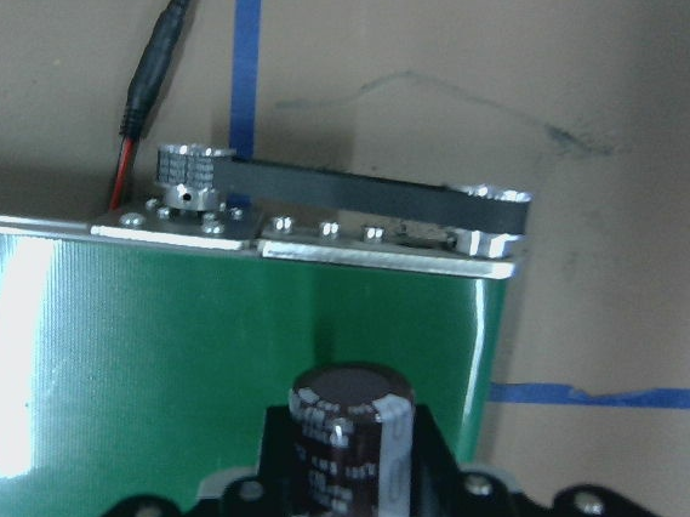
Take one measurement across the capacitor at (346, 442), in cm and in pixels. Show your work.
Physical size ≈ 2.8 cm
Endpoints: (294, 442), (411, 442)
Size in the image = 411 - 294 = 117 px
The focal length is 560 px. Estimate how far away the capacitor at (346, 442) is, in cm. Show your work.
Depth = focal length × physical size / size in the image = 560 × 2.8 / 117 = 13.4 cm
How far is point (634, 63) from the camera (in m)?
0.22
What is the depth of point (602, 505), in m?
0.10
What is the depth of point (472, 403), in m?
0.17
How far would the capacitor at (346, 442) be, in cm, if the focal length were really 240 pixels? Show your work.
Depth = focal length × physical size / size in the image = 240 × 2.8 / 117 = 5.7 cm
